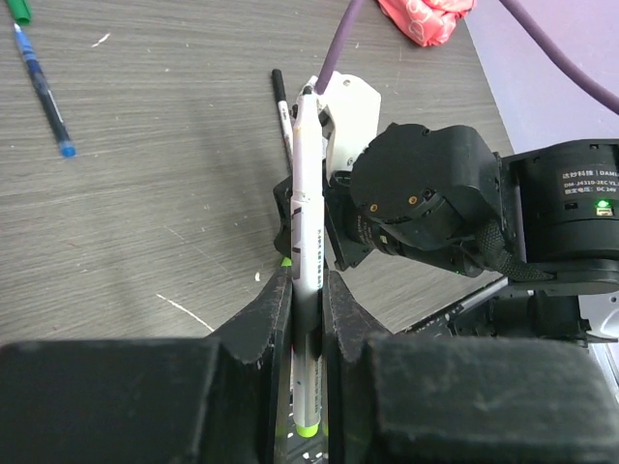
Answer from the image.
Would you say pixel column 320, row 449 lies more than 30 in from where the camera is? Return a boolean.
false
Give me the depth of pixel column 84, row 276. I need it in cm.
roughly 30.1 cm
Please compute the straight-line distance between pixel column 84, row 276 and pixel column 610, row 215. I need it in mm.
roughly 353 mm
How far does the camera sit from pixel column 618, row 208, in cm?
roughly 18.7 cm
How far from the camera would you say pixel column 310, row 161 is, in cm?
roughly 10.5 cm
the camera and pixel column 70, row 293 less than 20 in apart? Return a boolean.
true
